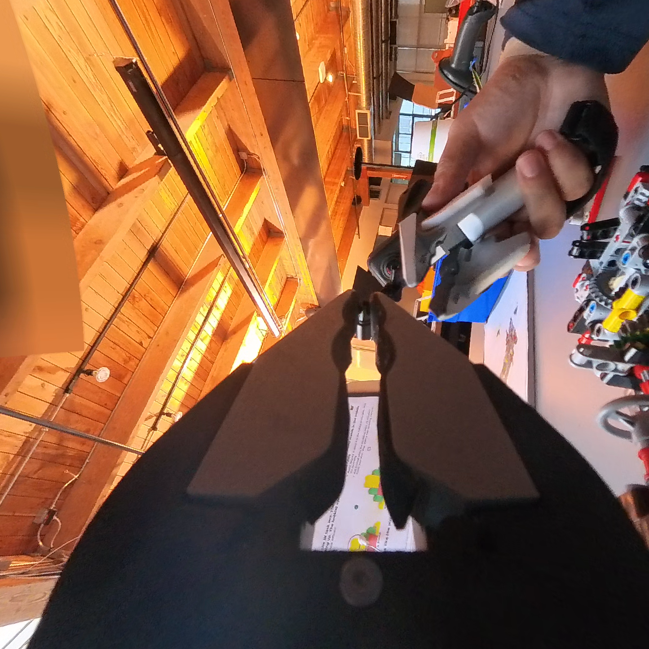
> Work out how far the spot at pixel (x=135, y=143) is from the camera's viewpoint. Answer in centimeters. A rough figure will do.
346 cm.
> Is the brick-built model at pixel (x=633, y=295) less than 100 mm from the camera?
Nope.
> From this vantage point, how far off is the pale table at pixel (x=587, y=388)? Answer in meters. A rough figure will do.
0.22 m.
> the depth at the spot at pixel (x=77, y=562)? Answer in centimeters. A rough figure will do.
6 cm.
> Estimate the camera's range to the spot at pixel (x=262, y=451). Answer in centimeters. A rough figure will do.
7 cm.
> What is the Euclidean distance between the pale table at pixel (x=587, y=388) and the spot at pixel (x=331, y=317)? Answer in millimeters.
204 mm.
